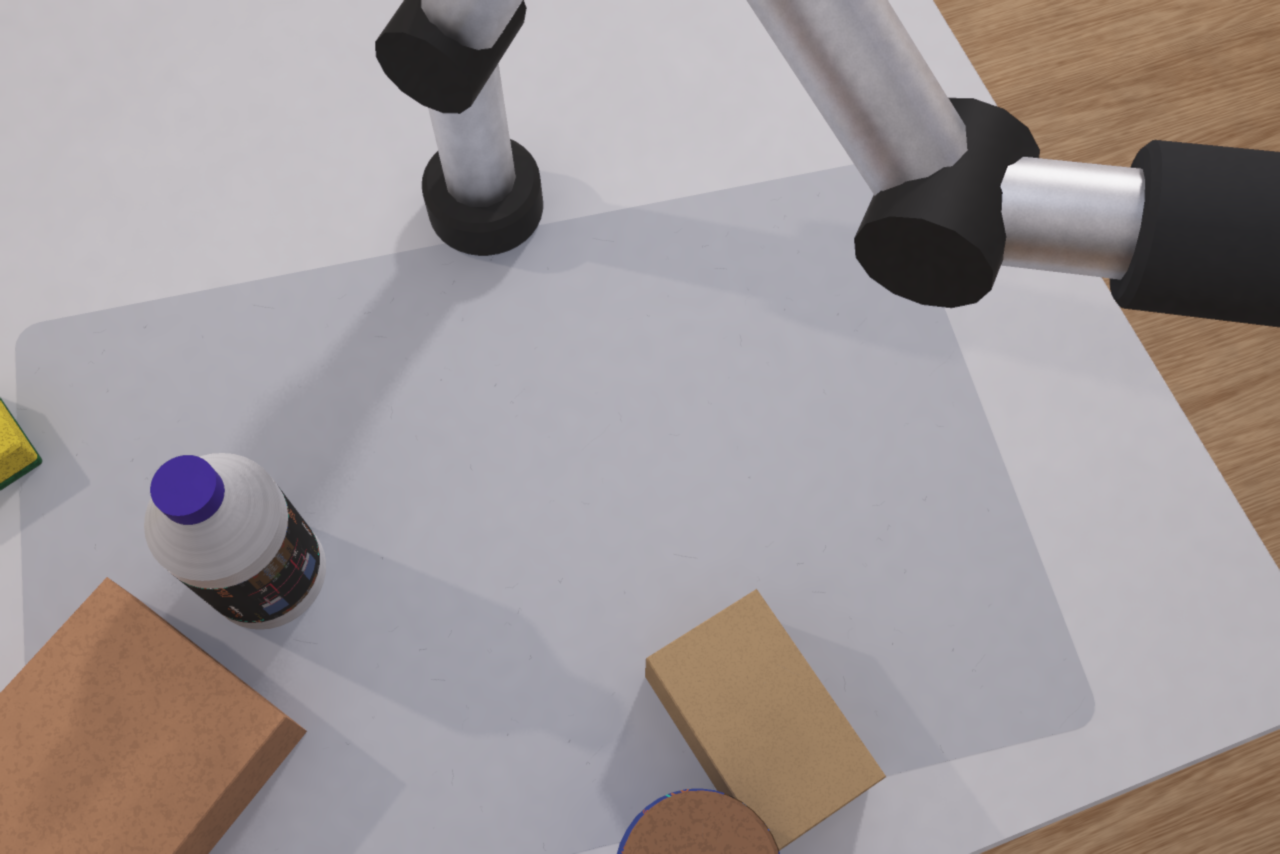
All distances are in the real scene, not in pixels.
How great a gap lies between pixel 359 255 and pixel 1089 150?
3.879 feet

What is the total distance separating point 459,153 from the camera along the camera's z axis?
684 mm

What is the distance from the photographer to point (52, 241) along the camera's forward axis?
0.762 meters

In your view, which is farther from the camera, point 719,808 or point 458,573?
point 458,573

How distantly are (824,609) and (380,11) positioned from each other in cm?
51.6

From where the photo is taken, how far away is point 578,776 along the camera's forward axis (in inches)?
24.90

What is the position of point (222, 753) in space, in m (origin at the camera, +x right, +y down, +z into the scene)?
(-0.207, 0.162, 0.592)

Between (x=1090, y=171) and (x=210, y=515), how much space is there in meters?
0.409

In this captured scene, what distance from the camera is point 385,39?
600mm

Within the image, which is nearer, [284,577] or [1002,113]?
[1002,113]

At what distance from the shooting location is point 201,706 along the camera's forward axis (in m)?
0.602

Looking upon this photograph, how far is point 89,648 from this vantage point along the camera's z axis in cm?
61.3

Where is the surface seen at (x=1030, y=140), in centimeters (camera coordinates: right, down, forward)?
(15.3, -11.3, 46.9)

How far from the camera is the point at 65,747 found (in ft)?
1.946

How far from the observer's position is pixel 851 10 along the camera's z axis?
0.433 metres

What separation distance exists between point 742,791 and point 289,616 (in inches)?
10.42

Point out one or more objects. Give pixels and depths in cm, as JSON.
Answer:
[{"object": "bottle", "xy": [234, 539], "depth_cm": 56.9}]

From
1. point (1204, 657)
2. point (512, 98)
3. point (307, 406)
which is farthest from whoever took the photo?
point (512, 98)
